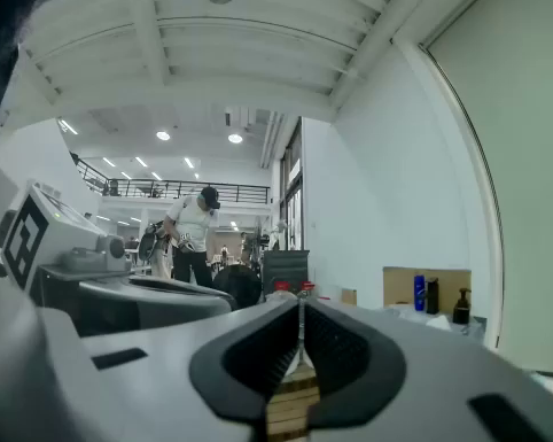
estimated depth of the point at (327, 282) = 1913 millimetres
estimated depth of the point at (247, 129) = 5144 millimetres
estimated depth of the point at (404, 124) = 848 millimetres
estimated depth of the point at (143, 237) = 2405 millimetres
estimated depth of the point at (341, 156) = 1687 millimetres
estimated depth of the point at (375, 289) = 1115 millimetres
